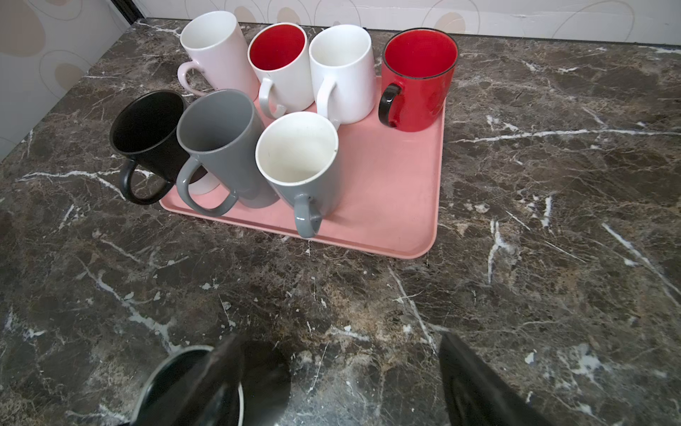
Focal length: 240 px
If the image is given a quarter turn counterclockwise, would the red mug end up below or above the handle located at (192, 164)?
Above
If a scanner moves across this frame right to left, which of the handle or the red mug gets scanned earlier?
The red mug
